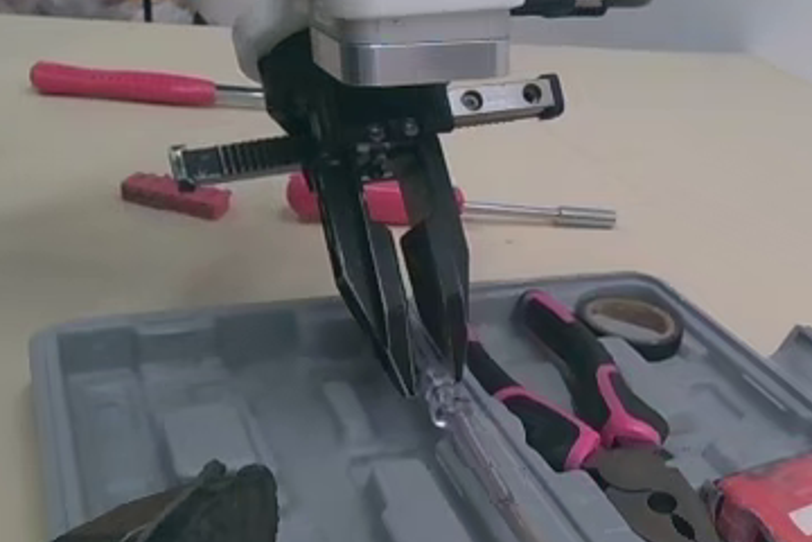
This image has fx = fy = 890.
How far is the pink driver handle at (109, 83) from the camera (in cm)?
50.0
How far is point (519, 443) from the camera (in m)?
0.273
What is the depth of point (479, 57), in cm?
20.6
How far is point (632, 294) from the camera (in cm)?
38.2
